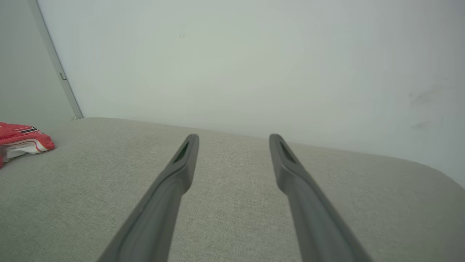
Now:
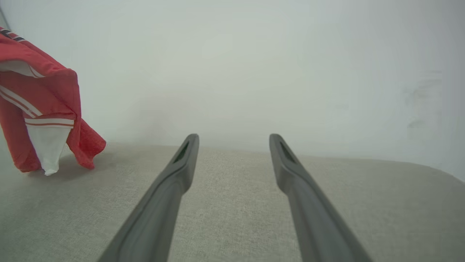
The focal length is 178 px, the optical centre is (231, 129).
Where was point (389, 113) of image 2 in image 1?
[393, 114]
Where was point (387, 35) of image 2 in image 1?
[399, 39]
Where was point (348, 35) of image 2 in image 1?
[363, 36]
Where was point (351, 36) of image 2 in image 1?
[366, 38]
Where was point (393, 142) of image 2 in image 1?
[395, 142]
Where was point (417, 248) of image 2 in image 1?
[404, 225]
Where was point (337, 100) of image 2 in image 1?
[346, 97]
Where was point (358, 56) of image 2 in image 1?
[370, 57]
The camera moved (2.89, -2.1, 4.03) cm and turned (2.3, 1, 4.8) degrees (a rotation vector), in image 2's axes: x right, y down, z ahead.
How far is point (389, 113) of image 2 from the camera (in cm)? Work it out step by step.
Match in image 1: (393, 114)
Lens distortion: too large to triangulate
Depth by eye ≈ 48.5 cm
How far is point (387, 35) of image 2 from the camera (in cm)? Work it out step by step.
Match in image 1: (399, 39)
Lens distortion: too large to triangulate
Depth by eye ≈ 41.4 cm
